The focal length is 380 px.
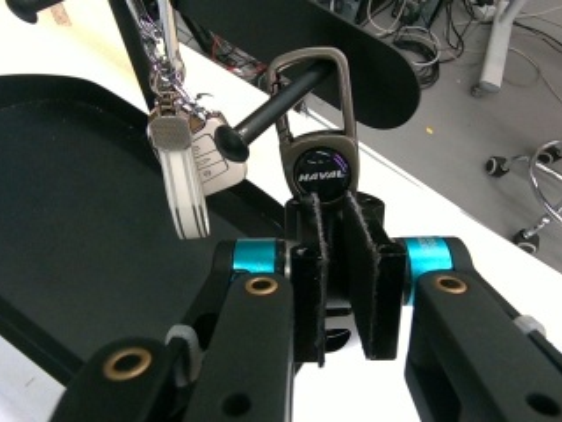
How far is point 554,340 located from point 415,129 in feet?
3.286

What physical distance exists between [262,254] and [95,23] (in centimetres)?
37.6

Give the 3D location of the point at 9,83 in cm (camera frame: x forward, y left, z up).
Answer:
(28.3, 19.8, 9.3)

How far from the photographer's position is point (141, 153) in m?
0.289

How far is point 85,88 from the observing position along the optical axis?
0.954 ft

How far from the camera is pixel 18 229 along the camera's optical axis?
25.4 centimetres

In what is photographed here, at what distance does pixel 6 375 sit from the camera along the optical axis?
217 millimetres

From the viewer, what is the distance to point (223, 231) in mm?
269

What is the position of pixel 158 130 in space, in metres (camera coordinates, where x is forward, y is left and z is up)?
(0.162, 0.051, 0.034)

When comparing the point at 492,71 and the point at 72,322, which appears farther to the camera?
the point at 492,71

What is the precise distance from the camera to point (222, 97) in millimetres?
350

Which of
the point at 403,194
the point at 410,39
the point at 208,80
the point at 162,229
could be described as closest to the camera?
the point at 162,229

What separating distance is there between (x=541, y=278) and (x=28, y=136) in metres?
0.414

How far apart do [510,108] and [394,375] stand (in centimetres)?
133.8

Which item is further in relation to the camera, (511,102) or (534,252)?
(511,102)

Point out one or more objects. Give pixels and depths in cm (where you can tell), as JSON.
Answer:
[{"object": "white tag", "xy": [183, 166], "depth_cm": 16.8}, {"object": "round HAVAL badge", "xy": [320, 166]}, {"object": "black oval tray", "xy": [25, 203], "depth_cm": 26.3}]

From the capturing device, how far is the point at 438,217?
31.8cm

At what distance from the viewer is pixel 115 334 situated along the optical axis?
23.1 cm
